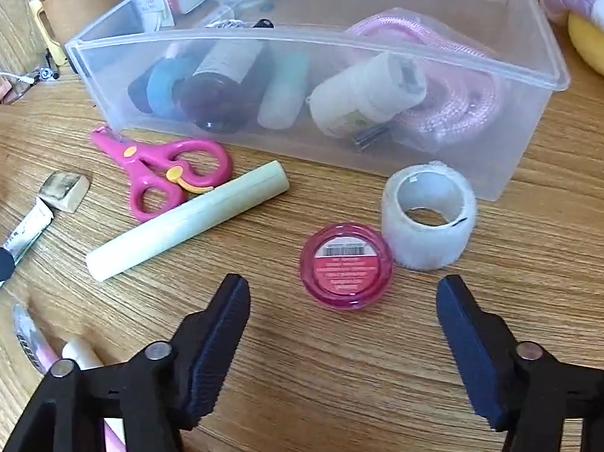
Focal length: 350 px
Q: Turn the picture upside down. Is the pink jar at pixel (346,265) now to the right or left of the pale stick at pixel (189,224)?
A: Left
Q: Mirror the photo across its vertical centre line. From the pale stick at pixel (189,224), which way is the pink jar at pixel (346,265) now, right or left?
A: Left
